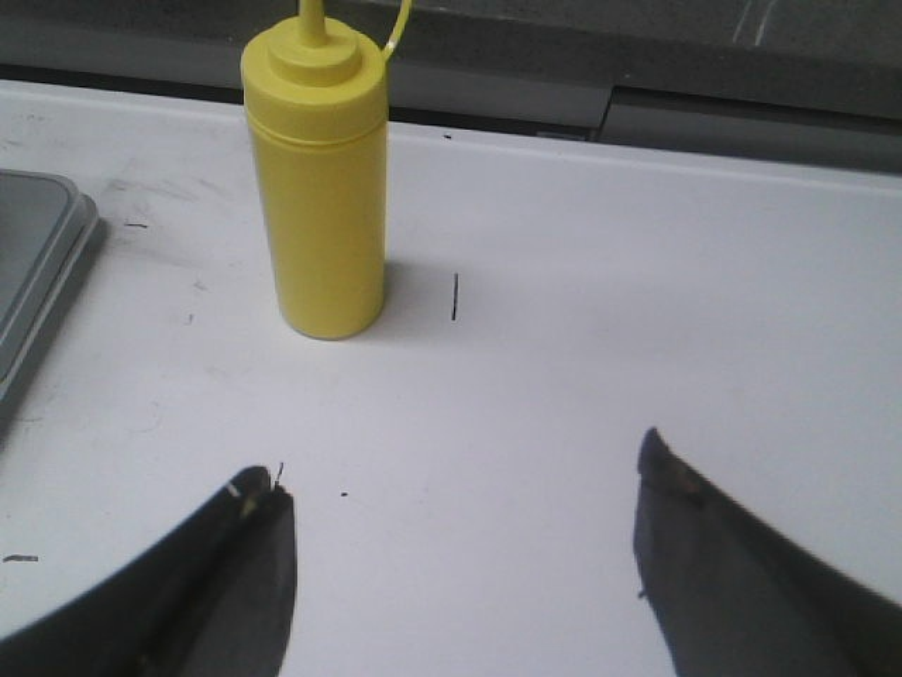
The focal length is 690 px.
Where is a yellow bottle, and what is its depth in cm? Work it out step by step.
Location: (312, 71)
Edges: (256, 159), (385, 171)
Apparent size = sqrt((385 - 256)^2 + (171 - 159)^2) = 130 px
True size: about 5.7 cm
Distance = focal length * true size / apparent size = 690 * 5.7 / 130 = 30.3 cm
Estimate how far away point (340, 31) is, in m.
0.289
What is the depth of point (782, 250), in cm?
48.4
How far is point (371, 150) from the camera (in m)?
0.302
